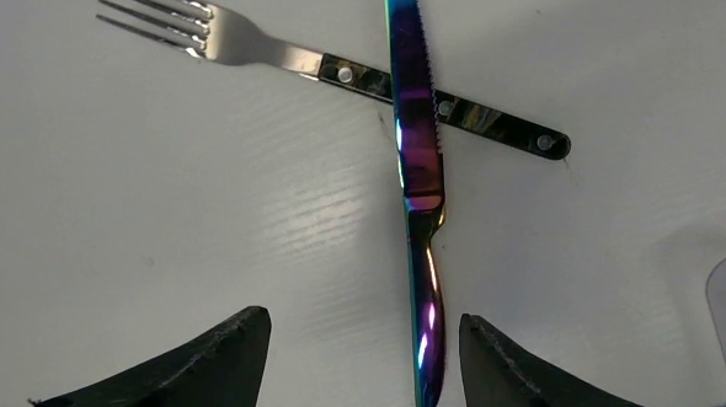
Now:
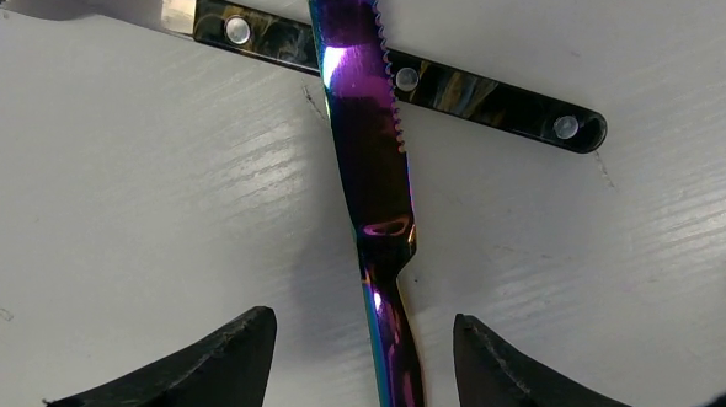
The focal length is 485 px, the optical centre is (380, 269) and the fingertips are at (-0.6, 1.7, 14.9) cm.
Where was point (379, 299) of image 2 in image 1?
[417, 255]
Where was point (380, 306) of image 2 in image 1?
[418, 261]
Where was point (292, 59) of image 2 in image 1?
[375, 93]
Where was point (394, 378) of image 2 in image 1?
[423, 319]
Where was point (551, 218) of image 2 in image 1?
[536, 205]
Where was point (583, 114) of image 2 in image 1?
[556, 135]
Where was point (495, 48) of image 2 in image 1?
[500, 93]
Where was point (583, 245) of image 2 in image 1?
[558, 225]
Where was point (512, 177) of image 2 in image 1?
[510, 176]
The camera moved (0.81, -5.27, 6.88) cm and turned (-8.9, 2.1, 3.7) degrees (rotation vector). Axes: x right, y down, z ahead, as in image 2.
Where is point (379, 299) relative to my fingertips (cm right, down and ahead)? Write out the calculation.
In image 1: (417, 255)
Lens distortion: small
Without the rotation = (417, 255) rotated by (8.9, -2.1, -3.7) degrees = (396, 177)
Disparity in y = 177 − 299 = -122 px
Pixels from centre = 177 − 269 = -92 px
Depth = (focal length × move down − pixels from centre × move ahead) / disparity = (485 × (-5.27) − (-92) × 6.88) / (-122) = (-2555.95 − (-632.96)) / (-122) = -1922.99 / (-122) = 15.8 cm
Right of the camera = (x − centre x) × depth / focal length = (379 − 380) × 15.8 / 485 = 0.0 cm
Down from the camera = (y − centre y) × depth / focal length = (299 − 269) × 15.8 / 485 = 1.0 cm
Offset = (right, down, depth) − fingertips = (0.0, 1.0, 15.8) − (-0.6, 1.7, 14.9) = (0.6, -0.7, 0.9) cm
Is that point where the fingertips would close? maybe
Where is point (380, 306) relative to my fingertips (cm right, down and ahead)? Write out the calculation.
In image 1: (418, 261)
Lens distortion: small
Without the rotation = (418, 261) rotated by (8.9, -2.1, -3.7) degrees = (398, 183)
Disparity in y = 183 − 306 = -123 px
Pixels from centre = 183 − 269 = -86 px
Depth = (focal length × move down − pixels from centre × move ahead) / disparity = (485 × (-5.27) − (-86) × 6.88) / (-123) = (-2555.95 − (-591.68)) / (-123) = -1964.27 / (-123) = 16.0 cm
Right of the camera = (x − centre x) × depth / focal length = (380 − 380) × 16.0 / 485 = 0.0 cm
Down from the camera = (y − centre y) × depth / focal length = (306 − 269) × 16.0 / 485 = 1.2 cm
Offset = (right, down, depth) − fingertips = (0.0, 1.2, 16.0) − (-0.6, 1.7, 14.9) = (0.6, -0.5, 1.1) cm
Is that point where the fingertips would close? maybe
